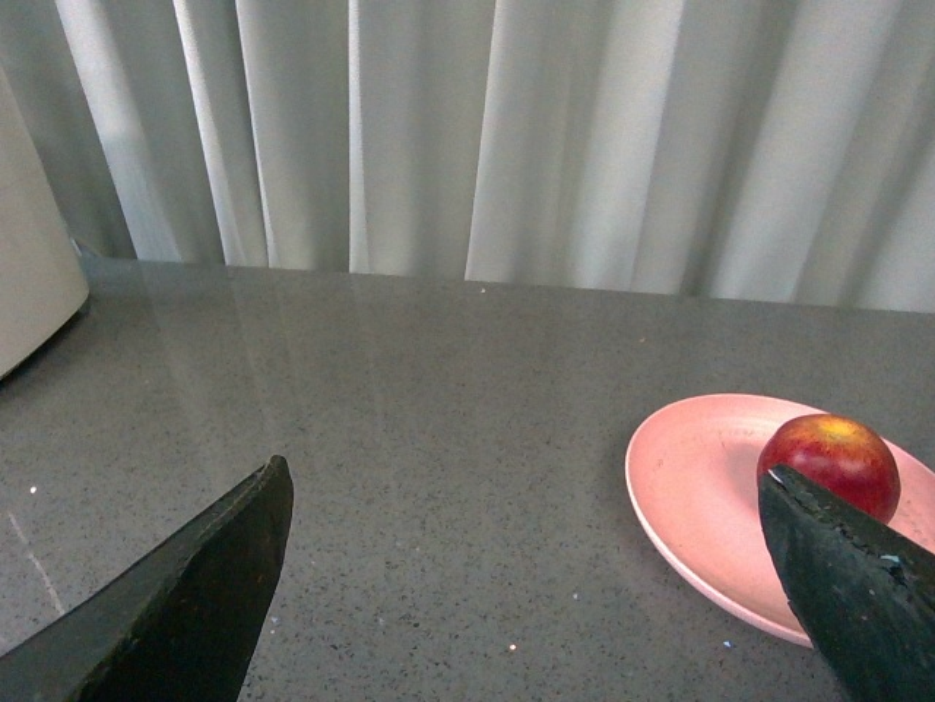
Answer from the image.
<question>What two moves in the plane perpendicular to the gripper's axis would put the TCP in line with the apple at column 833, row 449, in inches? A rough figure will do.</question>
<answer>right by 9 / down by 6</answer>
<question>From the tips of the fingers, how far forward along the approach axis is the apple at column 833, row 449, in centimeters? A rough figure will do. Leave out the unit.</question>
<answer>20</answer>
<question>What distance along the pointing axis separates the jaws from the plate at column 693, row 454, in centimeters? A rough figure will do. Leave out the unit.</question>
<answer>28</answer>
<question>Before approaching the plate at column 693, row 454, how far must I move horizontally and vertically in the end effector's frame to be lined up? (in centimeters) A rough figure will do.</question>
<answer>right by 17 / down by 22</answer>
